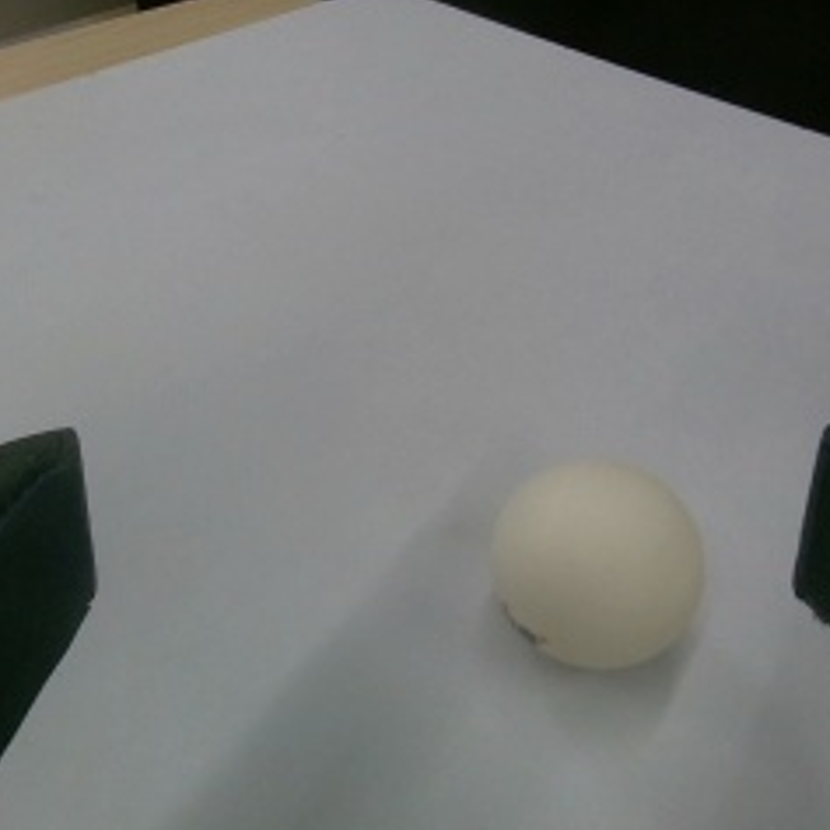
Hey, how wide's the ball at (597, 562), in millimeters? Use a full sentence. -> The width across the ball at (597, 562) works out to 38 millimeters.
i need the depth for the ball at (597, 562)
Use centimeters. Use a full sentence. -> Relative to the camera, the ball at (597, 562) sits at a depth of 13.3 centimeters.
